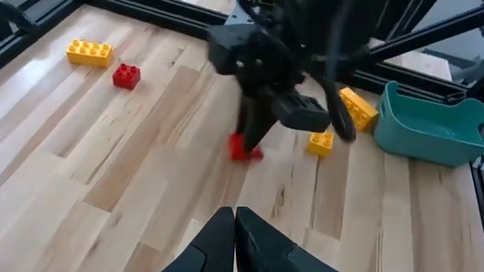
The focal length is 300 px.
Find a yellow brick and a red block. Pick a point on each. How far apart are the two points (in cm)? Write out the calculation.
Yellow brick: at (87, 52), depth ≈ 47.4 cm
Red block: at (126, 75), depth ≈ 45.2 cm
Difference across the image ≈ 8.1 cm
Depth difference = 47.4 - 45.2 = 2.2 cm
Straight-line distance = sqrt(difference across the image^2 + depth difference^2) = sqrt(8.1^2 + 2.2^2) = 8.4 cm
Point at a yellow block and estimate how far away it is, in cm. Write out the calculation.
Position in the image: (364, 114)
Edge pixels: (352, 91), (371, 128)
Span in the image = sqrt((371 - 352)^2 + (128 - 91)^2) = 42 px
True span ≈ 6.6 cm
Distance from the camera = focal length * true span / span in the image = 300 * 6.6 / 42 = 47.1 cm
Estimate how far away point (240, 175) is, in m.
0.397
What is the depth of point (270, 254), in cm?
7.0
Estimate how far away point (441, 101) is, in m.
0.507
